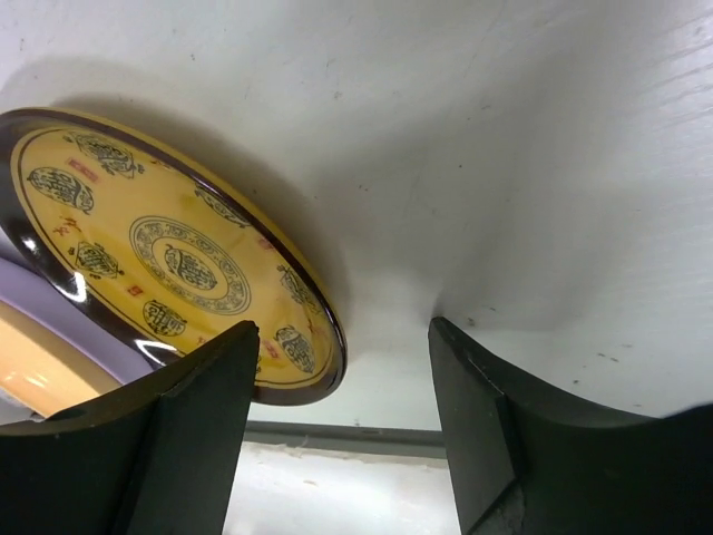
Vertical direction in the photo, the yellow-tan plate at column 30, row 348 to the small dark amber patterned plate at column 147, row 240: up.
For the small dark amber patterned plate at column 147, row 240 to get to the yellow-tan plate at column 30, row 348, it must be dragged across the image to the left.
